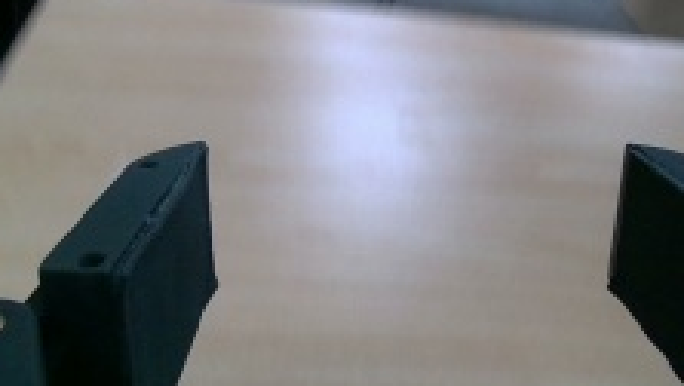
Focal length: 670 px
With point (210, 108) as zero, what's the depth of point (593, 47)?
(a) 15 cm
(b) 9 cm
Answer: a
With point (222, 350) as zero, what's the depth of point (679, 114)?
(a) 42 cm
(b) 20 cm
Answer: b
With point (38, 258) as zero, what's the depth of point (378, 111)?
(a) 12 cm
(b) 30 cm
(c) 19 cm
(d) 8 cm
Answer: a
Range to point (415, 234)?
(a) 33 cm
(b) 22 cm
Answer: a
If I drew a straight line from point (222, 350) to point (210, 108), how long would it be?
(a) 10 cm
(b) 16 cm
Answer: b
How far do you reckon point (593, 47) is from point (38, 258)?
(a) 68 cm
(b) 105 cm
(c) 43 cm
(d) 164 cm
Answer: c
